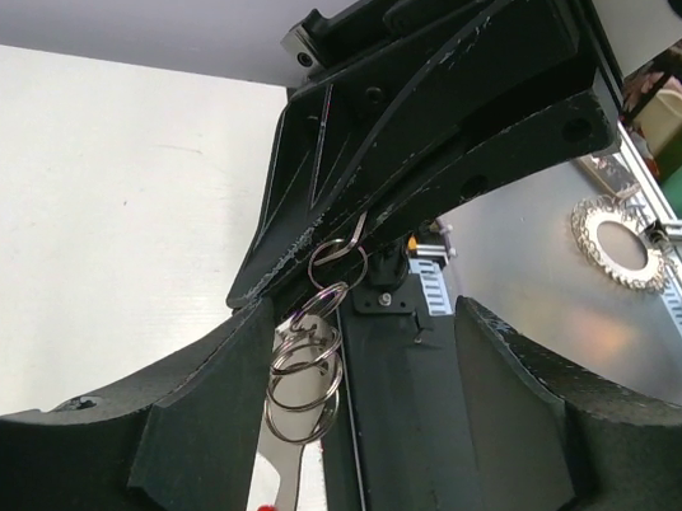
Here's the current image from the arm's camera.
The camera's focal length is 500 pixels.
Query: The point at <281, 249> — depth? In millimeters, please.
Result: I'd say 153mm.
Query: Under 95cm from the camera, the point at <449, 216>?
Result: yes
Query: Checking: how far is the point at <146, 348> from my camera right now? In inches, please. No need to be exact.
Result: Estimated at 18in.
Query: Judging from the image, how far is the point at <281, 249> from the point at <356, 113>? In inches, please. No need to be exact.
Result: Straight line: 2in.
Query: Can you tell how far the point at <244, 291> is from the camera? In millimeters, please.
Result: The depth is 155mm.
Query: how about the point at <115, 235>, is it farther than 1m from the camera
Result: no
